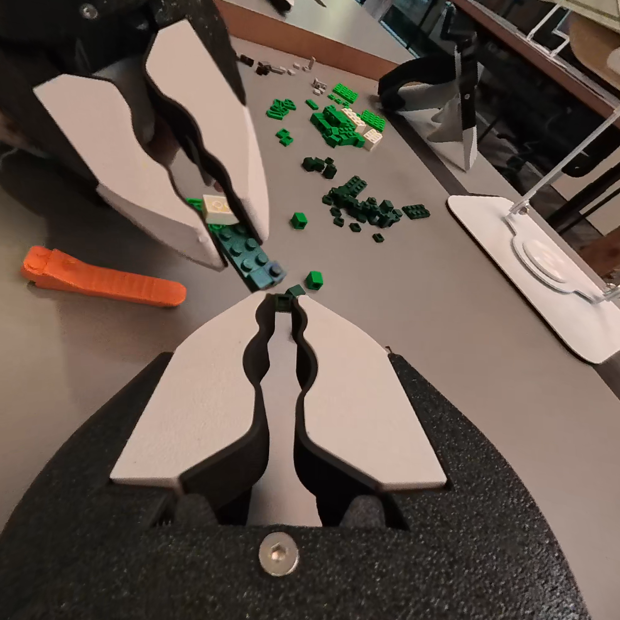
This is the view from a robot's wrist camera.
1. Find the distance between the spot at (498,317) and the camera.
0.311 m.
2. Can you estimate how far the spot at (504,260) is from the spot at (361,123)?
0.224 m.
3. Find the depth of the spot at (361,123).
0.410 m.
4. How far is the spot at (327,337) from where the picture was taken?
0.101 m.
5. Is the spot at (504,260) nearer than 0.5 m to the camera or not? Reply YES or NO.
YES.
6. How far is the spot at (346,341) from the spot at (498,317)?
0.261 m.
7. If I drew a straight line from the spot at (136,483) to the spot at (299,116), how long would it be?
0.399 m.
